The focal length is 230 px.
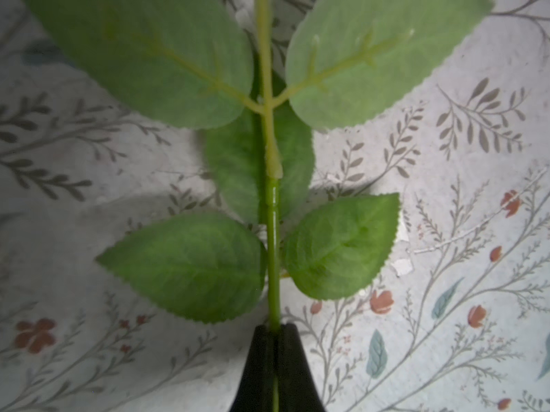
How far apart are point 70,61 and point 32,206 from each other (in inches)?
1.94

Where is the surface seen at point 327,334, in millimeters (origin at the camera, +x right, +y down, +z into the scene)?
(24, 56, 107)

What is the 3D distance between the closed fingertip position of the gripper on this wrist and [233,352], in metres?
0.020

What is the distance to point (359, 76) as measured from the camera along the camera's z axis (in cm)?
7.1

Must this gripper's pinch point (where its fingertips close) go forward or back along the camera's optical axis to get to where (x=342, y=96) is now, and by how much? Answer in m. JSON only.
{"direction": "back", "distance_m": 0.020}

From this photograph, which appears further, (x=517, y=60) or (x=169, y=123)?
(x=517, y=60)

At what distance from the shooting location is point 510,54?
0.107 m

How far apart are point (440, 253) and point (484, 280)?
3.1cm

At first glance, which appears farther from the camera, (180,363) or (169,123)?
(180,363)

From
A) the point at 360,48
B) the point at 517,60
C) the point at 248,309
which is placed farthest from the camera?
the point at 517,60

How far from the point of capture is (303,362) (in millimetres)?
73

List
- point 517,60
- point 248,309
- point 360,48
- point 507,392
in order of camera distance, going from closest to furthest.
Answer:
point 360,48, point 248,309, point 517,60, point 507,392

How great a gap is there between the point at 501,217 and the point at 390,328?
0.077 metres

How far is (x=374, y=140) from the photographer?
10.0cm

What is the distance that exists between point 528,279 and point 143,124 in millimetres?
199

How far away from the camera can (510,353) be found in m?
0.128

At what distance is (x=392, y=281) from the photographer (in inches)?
4.33

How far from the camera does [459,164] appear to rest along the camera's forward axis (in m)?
0.109

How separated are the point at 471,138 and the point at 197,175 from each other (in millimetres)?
125

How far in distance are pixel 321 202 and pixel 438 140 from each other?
0.200 ft

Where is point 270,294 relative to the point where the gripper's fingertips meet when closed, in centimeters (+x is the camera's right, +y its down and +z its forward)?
(-0.1, -1.8, -0.5)

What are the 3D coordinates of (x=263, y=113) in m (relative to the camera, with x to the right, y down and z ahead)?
(-0.004, -0.030, 0.079)

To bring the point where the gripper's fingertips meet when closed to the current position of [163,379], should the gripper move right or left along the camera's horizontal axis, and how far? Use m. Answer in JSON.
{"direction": "left", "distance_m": 0.046}

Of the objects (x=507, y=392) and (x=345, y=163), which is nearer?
(x=345, y=163)

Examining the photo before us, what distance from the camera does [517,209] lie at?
0.118 meters

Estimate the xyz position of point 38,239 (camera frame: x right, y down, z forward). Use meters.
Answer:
(-0.086, 0.011, 0.082)

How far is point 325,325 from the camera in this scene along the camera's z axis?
4.20 inches
